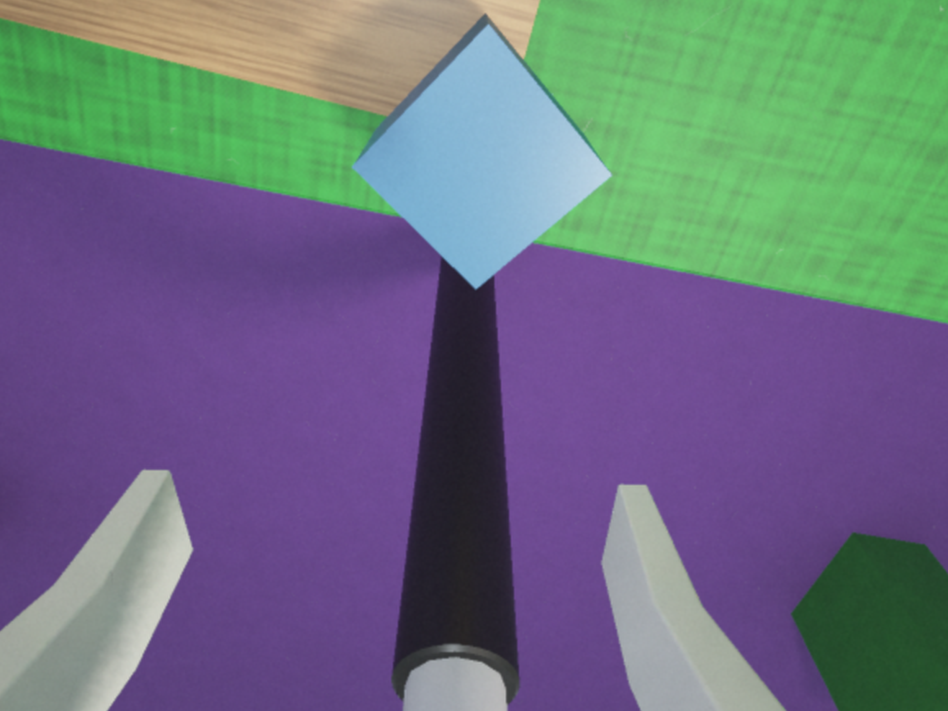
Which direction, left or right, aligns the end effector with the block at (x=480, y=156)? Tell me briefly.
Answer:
Going by the photo, right.
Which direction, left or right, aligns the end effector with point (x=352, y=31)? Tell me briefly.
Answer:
Going by the photo, left.
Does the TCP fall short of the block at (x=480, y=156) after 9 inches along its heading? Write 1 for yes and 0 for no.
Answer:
0
